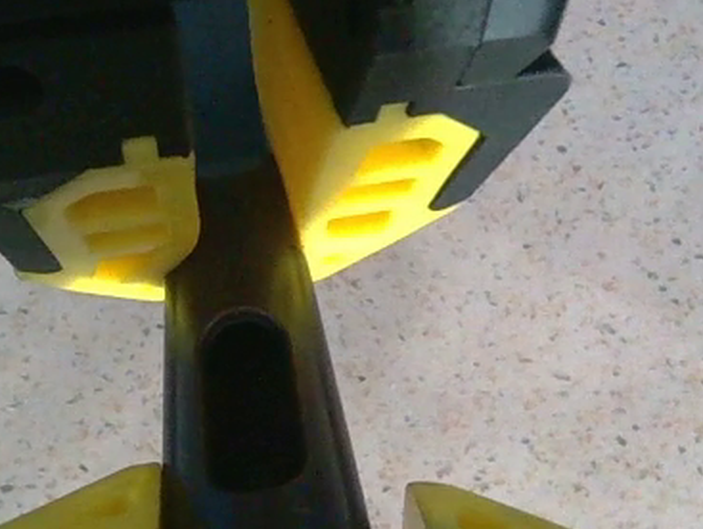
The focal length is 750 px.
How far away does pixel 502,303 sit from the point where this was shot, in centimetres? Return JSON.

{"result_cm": 29.4}

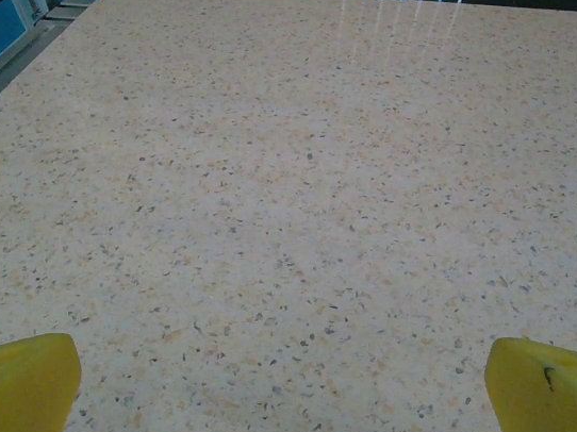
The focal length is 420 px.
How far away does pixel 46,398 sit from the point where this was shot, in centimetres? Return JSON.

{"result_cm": 8.3}

